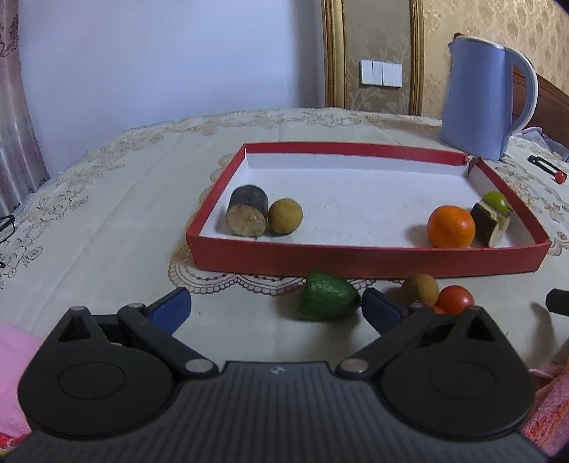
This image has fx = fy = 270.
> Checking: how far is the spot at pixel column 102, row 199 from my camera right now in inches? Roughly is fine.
12 in
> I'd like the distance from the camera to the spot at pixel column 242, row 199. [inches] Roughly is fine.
8 in
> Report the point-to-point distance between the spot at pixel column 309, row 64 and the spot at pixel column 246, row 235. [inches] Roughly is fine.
34 in
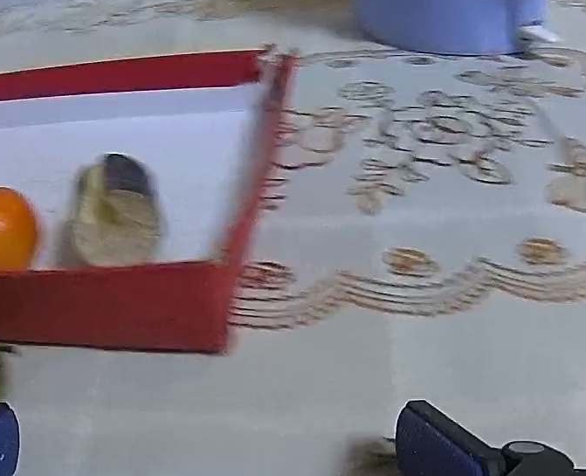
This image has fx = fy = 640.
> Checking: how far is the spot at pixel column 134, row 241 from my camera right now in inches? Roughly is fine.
9 in
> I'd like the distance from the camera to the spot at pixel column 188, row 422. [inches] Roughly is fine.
7 in
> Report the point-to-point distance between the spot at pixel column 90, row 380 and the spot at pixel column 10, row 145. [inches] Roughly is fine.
8 in
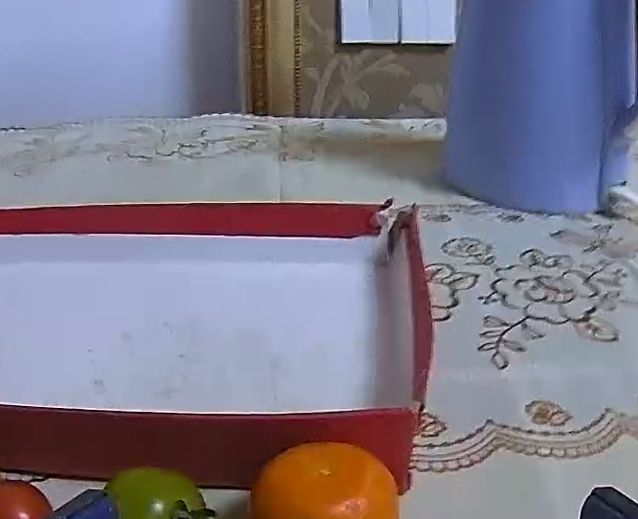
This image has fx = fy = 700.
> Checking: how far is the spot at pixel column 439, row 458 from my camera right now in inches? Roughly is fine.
10 in
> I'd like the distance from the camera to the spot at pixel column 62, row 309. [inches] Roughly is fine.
14 in
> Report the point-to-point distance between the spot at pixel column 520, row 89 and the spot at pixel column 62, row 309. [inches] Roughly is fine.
13 in
